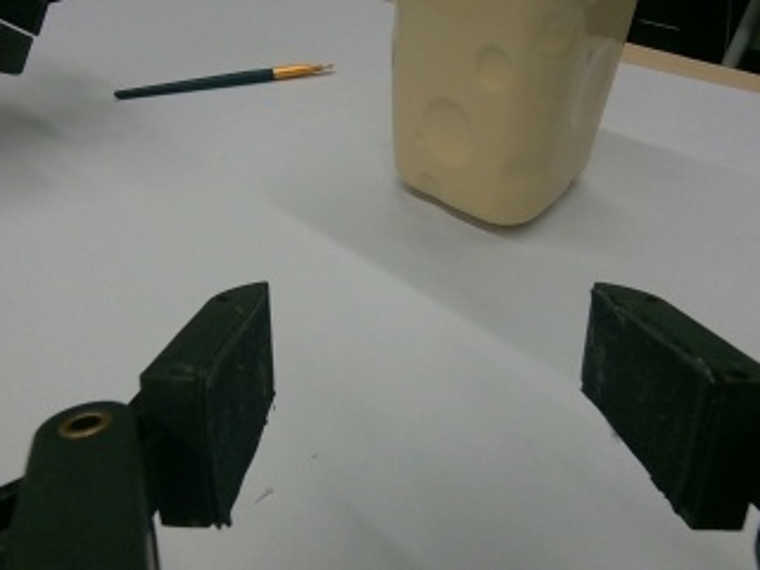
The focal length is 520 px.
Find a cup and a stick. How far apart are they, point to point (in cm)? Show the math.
Cup: pixel (499, 100), depth ≈ 19.5 cm
Stick: pixel (219, 79), depth ≈ 36.8 cm
Gap across the image ≈ 17.9 cm
Depth gap = 36.8 − 19.5 = 17.3 cm
Distance = √(gap across the image² + depth gap²) = √(17.9² + 17.3²) = 24.9 cm
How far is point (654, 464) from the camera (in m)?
0.080
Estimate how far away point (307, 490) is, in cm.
15.9
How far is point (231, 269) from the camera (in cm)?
23.1
